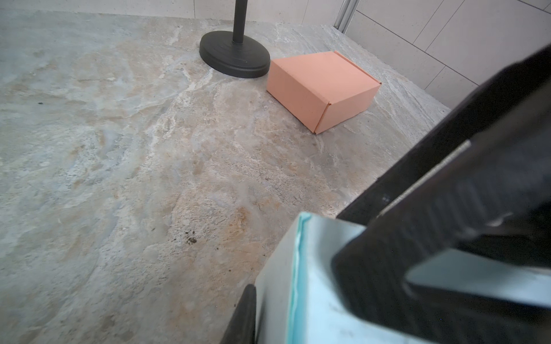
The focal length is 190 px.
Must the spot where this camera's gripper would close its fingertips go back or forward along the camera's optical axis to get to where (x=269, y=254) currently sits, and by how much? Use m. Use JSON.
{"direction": "forward", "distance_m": 0.062}

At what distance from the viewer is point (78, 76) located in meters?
0.215

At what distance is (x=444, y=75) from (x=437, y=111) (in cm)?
14.4

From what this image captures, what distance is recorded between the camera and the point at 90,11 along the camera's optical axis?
0.315 meters

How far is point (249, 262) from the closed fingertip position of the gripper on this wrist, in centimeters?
5.7

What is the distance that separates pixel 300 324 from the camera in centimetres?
4.6

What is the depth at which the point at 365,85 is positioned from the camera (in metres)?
0.284

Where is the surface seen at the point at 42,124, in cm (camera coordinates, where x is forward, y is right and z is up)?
(17.3, -20.0, 5.0)

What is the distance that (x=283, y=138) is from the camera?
240 mm

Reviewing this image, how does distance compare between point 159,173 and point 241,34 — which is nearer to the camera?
point 159,173

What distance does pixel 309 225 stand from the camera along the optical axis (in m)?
0.061

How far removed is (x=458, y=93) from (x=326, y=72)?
42.9 centimetres

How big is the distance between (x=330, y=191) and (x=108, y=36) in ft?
1.192

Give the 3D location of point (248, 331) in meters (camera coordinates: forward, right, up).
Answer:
(0.065, -0.006, -0.047)

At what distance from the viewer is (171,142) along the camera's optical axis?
19.6 centimetres

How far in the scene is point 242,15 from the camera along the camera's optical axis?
0.279 metres

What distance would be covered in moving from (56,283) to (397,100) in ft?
1.718

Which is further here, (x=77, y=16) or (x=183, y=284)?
(x=77, y=16)

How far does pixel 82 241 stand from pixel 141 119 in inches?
4.83

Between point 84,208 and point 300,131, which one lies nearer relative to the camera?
point 84,208

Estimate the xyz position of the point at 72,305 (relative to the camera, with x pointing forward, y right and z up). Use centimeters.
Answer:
(11.2, -11.4, -6.7)

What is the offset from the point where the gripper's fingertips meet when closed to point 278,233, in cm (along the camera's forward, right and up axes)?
(7.4, 1.1, 0.9)

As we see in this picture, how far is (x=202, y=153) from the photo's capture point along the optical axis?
0.647ft

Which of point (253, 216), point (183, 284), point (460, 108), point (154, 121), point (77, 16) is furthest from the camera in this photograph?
point (77, 16)

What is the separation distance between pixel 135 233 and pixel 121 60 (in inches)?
9.07

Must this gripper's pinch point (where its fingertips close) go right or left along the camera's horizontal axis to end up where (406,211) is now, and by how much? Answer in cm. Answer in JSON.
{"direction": "right", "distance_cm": 3.1}

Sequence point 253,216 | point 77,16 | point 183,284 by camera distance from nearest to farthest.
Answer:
point 183,284 < point 253,216 < point 77,16
